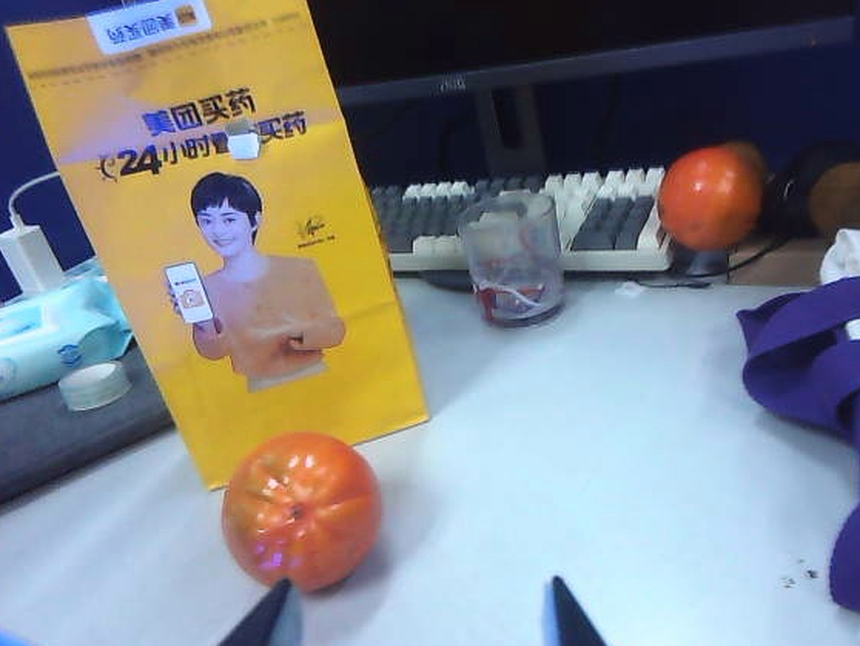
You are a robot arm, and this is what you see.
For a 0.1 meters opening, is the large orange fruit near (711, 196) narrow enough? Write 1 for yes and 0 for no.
1
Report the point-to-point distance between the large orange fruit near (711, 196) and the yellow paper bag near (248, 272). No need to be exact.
Measured point to point, the large orange fruit near (711, 196) and the yellow paper bag near (248, 272) are 0.33 meters apart.
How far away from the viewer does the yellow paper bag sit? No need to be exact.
The depth of the yellow paper bag is 0.40 meters.
